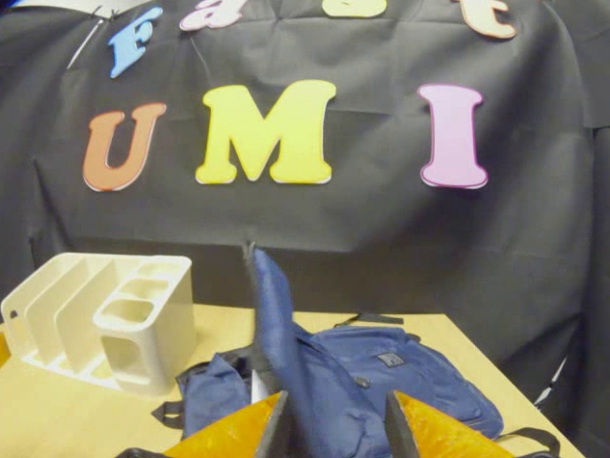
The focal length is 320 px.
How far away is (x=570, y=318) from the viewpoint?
2.047 ft

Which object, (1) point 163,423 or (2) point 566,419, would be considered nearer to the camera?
(1) point 163,423

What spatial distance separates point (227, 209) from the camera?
2.686 ft

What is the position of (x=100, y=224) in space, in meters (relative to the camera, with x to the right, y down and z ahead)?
(-0.664, -0.051, 0.878)

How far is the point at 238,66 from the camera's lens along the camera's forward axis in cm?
80.6

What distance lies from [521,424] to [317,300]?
595 millimetres

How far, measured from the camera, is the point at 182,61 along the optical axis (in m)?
0.83

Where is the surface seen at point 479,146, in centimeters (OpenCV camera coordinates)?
(40.8, -24.7, 66.5)

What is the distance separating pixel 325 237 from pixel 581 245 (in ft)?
2.27

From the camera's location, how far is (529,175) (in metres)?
0.65

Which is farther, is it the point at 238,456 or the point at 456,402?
the point at 456,402

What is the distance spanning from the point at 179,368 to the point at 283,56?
35.69 inches

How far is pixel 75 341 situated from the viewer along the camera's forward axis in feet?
1.33

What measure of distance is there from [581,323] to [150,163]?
134.7 cm

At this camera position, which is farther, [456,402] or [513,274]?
[513,274]

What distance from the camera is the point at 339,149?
764 millimetres

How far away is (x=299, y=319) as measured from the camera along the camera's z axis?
30.33 inches

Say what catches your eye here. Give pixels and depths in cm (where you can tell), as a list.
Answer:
- blue schoolbag (391, 374)
- bookshelf (112, 321): 39.8 cm
